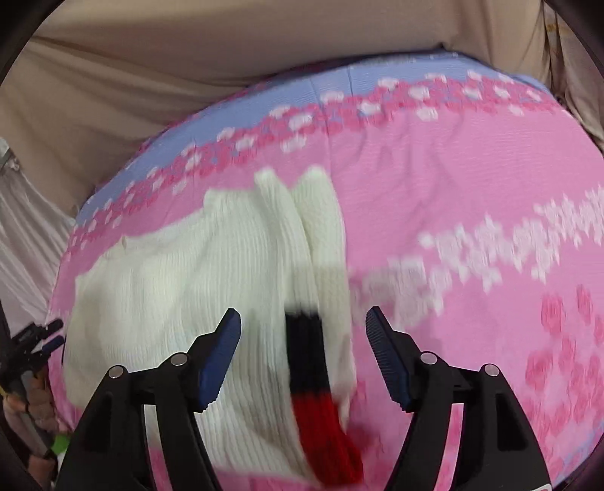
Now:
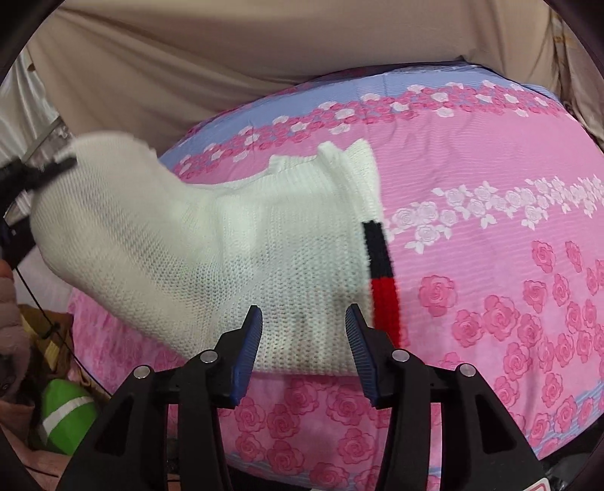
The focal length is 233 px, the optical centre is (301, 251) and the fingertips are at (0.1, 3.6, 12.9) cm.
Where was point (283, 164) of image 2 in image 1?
[219, 203]
